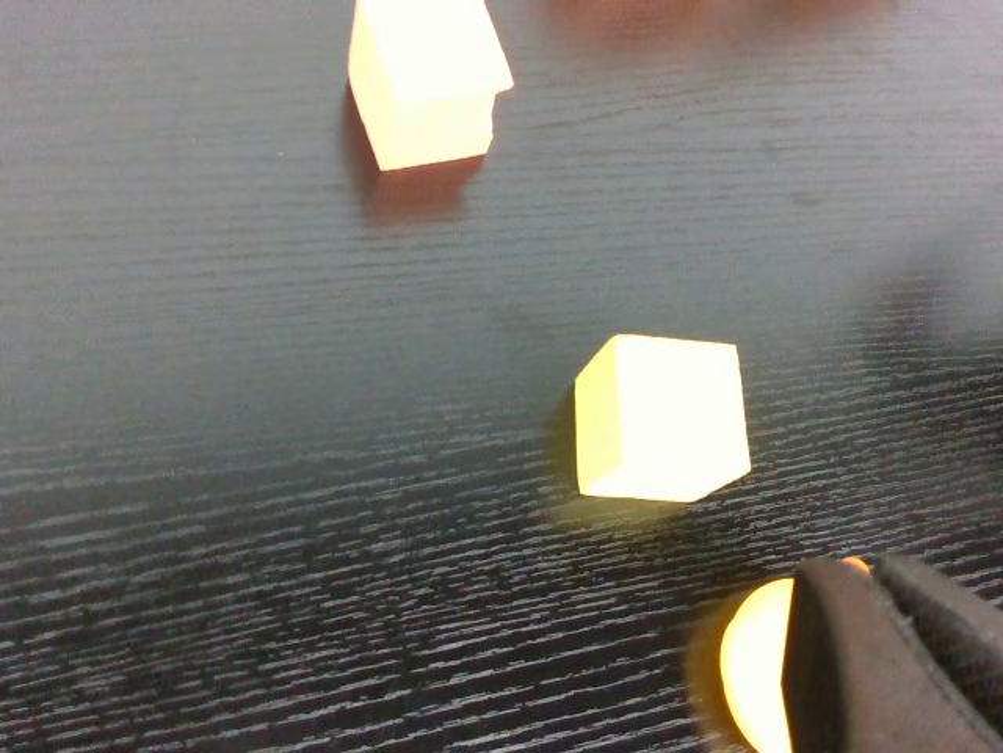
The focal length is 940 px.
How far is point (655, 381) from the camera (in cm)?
25.6
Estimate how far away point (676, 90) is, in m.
0.348
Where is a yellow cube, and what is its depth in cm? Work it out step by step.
Location: (660, 407)
Edges: (575, 418), (743, 418)
Apparent span = 743 - 575 = 168 px
Actual span ≈ 4.9 cm
Distance from the camera = focal length * actual span / apparent span = 940 * 4.9 / 168 = 27.4 cm
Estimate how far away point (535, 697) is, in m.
0.253
